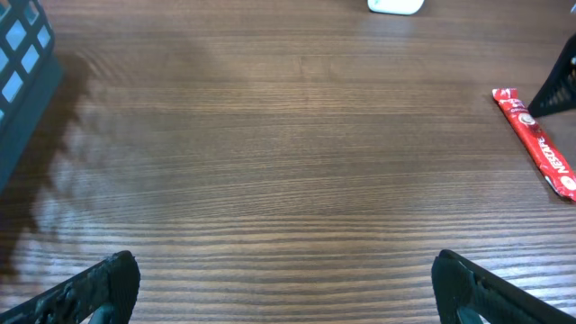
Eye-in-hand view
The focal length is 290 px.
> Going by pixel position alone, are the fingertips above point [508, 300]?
Yes.
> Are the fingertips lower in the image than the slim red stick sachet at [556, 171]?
Yes.
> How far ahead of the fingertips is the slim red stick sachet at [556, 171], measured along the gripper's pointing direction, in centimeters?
~19.3 cm.
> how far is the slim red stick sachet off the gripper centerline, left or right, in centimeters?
Right: 27.6 cm.
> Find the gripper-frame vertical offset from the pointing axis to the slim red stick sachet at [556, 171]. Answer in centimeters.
Down: 6.7 cm.
